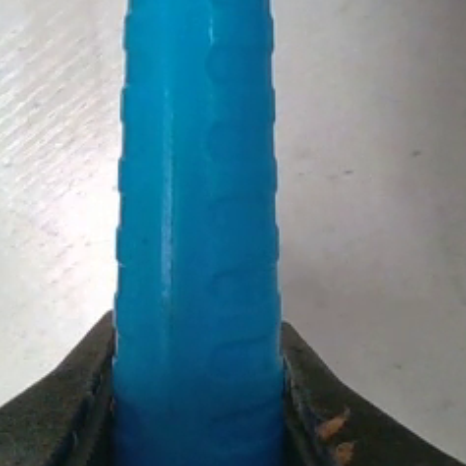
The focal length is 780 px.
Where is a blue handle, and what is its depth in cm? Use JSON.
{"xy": [197, 374], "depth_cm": 10.1}
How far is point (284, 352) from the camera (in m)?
0.122
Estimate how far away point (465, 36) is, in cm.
16.7
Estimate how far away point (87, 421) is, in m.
0.093
